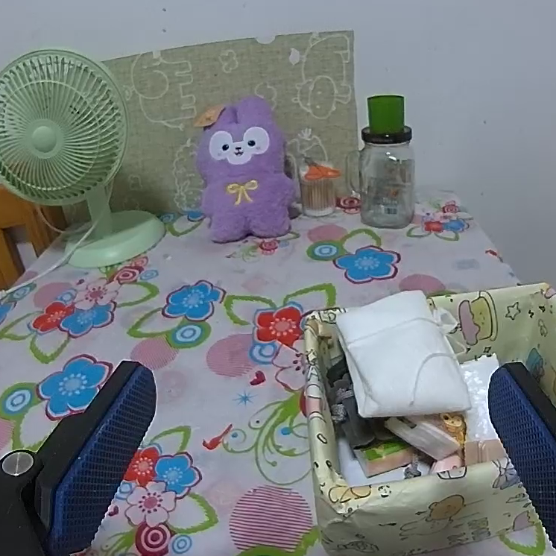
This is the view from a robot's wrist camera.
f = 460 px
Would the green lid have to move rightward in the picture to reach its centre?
no
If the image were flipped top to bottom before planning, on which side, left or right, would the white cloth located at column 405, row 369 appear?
right
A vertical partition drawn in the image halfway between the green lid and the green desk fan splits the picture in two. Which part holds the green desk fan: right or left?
left
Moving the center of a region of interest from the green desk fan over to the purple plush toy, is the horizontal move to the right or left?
right
